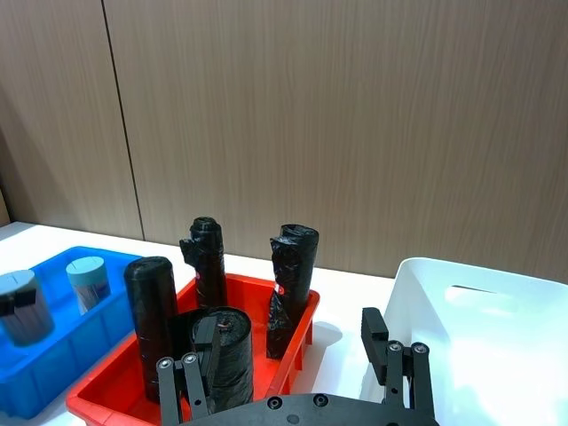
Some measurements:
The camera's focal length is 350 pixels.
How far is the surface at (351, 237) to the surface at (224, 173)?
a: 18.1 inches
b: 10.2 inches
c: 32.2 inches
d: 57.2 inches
b: 10.2 inches
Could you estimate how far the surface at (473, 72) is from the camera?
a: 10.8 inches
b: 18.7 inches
b: 18.7 inches
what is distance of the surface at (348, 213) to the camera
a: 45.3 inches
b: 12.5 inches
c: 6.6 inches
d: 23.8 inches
d: 23.8 inches
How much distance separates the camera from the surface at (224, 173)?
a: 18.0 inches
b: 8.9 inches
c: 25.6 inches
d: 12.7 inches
c: 25.6 inches
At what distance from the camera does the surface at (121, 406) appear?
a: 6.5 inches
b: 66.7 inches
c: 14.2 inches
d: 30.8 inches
c: 14.2 inches
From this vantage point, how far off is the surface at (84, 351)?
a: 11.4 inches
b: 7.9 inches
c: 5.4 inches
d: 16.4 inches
d: 16.4 inches
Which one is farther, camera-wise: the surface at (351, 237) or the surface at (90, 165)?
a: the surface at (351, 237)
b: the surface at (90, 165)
b: the surface at (90, 165)
